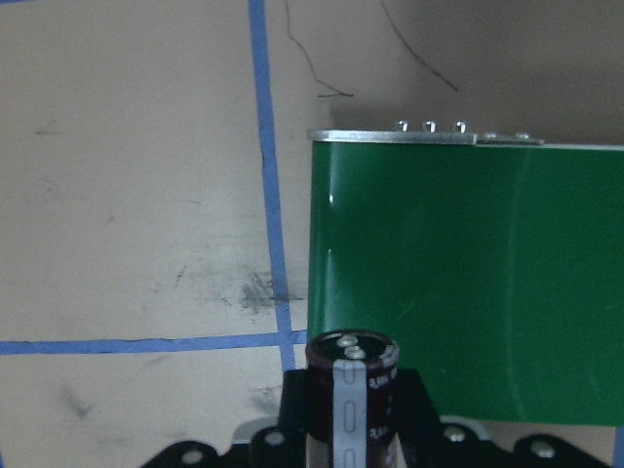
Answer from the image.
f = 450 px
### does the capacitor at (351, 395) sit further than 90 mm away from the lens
yes

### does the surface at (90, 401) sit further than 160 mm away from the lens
yes

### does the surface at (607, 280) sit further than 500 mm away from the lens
no

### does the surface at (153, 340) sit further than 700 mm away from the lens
no

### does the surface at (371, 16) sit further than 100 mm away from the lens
yes

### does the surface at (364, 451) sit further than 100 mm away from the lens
yes

